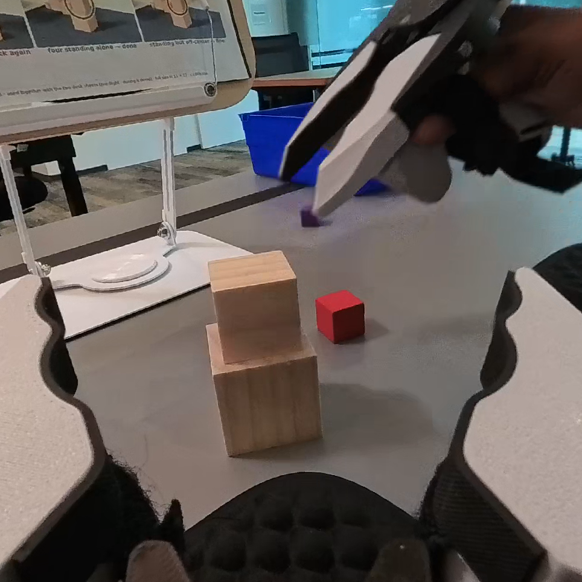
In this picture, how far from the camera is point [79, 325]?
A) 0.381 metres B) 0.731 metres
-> A
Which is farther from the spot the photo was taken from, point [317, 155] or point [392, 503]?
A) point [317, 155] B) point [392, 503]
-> A
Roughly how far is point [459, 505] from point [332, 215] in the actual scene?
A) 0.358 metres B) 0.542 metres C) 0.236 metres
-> B
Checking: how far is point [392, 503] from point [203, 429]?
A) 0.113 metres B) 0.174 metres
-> A
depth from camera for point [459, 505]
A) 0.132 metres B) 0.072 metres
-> B
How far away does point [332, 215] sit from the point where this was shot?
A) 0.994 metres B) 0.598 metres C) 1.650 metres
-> B
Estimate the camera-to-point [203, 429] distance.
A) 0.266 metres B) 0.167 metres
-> A
